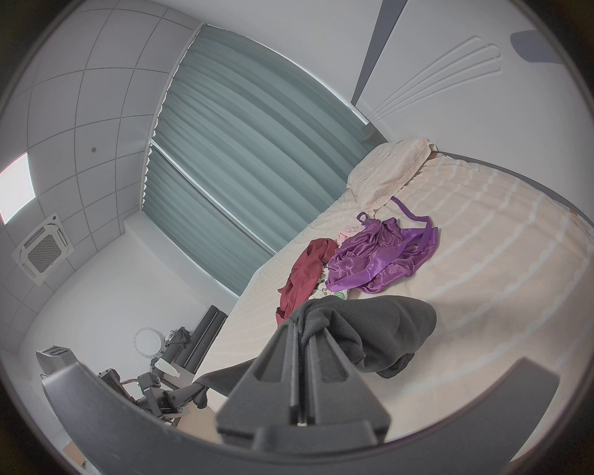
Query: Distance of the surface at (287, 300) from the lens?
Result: 609 mm.
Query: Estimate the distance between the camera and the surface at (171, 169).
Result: 1846 mm.
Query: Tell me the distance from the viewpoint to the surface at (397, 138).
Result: 741 mm.
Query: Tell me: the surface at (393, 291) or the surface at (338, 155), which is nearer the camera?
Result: The surface at (393, 291).
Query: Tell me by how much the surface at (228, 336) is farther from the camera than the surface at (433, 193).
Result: 641 mm.
